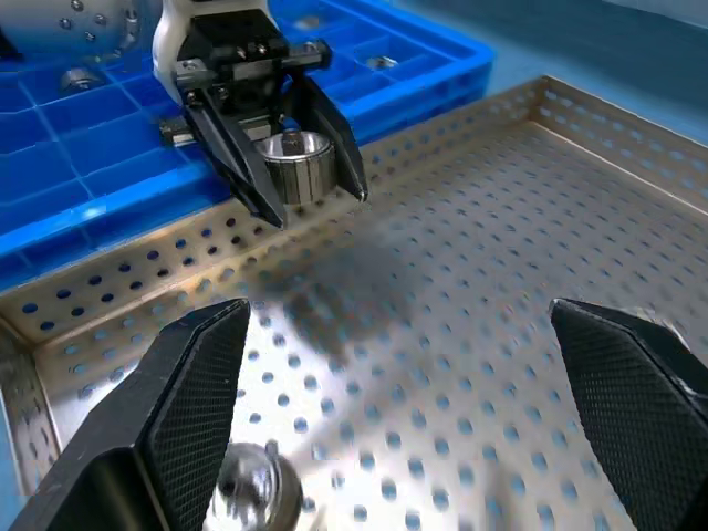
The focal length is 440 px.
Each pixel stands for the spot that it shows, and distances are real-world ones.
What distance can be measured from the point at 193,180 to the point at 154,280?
2.39 inches

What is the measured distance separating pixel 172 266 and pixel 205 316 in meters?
0.170

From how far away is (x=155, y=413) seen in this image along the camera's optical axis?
0.061 meters

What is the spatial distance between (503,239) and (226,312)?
0.228 meters

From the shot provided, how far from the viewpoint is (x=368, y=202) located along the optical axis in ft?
0.985

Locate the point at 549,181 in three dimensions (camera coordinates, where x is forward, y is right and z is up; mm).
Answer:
(320, 148, 65)

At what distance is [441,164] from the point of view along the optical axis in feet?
1.089

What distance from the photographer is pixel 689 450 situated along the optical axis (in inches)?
2.40

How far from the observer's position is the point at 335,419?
199 millimetres

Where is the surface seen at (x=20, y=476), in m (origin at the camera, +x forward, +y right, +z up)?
(0.154, -0.119, -0.074)

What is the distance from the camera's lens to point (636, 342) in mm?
74

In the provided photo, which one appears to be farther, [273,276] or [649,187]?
[649,187]

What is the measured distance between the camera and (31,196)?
0.902ft

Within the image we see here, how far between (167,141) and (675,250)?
31.7cm

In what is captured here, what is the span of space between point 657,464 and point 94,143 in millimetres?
354

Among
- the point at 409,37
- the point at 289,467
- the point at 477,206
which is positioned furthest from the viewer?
the point at 409,37

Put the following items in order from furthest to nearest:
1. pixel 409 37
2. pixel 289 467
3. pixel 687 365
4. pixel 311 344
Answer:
pixel 409 37
pixel 311 344
pixel 289 467
pixel 687 365

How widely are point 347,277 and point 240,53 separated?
0.131 metres

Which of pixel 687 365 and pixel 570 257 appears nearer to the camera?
pixel 687 365

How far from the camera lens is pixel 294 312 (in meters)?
0.239

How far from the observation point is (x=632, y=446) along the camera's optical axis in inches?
2.87

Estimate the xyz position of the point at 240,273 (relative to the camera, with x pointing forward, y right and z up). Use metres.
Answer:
(0.256, -0.065, -0.003)

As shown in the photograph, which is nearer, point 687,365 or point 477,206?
point 687,365
